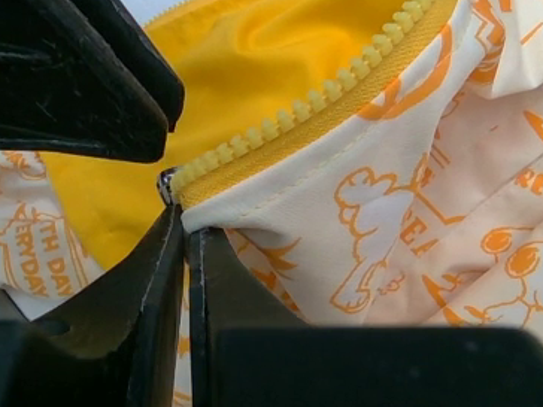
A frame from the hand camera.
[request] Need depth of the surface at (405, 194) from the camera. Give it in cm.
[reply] ~14.8 centimeters
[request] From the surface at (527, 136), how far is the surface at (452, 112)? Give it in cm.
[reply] ~3.0 centimeters
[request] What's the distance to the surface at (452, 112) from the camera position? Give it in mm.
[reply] ~253 millimeters
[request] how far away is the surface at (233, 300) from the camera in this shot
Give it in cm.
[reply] ~8.9 centimeters
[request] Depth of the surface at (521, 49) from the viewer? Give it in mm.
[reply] ~198 millimeters
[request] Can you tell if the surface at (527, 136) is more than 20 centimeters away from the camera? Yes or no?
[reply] Yes
